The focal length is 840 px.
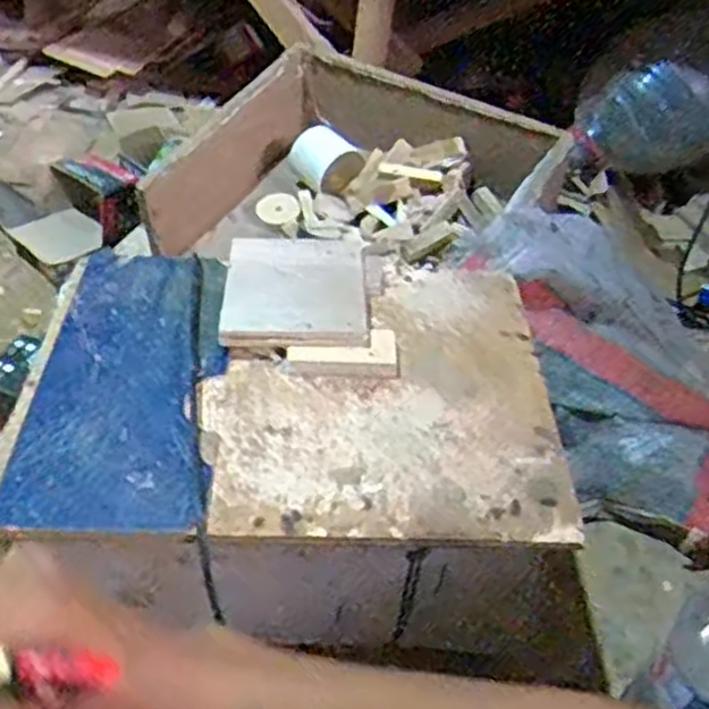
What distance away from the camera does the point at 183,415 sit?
69.0cm

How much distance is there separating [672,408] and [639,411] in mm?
62

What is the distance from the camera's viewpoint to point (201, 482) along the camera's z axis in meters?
0.644

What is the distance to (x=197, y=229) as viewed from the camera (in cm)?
118.9

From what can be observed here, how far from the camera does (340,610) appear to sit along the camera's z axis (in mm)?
798

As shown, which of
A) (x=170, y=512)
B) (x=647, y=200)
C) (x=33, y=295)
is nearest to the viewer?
(x=170, y=512)

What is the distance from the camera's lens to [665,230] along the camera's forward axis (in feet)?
4.210

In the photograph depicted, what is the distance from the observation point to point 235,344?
0.734 meters

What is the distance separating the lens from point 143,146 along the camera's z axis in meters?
1.394

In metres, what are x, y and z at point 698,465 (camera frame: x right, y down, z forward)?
(0.378, 0.122, 0.934)

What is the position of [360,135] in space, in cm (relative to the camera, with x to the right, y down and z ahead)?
(0.9, -35.3, 134.1)

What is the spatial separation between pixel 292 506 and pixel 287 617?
8.37 inches

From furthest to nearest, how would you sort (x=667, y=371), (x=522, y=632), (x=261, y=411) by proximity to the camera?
(x=667, y=371), (x=522, y=632), (x=261, y=411)

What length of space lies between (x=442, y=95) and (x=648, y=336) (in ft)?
1.506

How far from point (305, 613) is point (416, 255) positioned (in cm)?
49.1

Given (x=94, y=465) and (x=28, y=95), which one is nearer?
(x=94, y=465)

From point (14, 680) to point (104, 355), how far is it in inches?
17.35

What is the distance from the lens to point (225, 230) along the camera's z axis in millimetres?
1218

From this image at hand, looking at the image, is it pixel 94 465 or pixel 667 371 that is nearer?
pixel 94 465

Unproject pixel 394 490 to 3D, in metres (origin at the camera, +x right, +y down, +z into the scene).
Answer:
(0.030, 0.104, 0.653)

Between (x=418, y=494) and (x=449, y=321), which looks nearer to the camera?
(x=418, y=494)

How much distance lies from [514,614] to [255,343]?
341 mm

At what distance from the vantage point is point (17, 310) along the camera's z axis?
3.823 ft
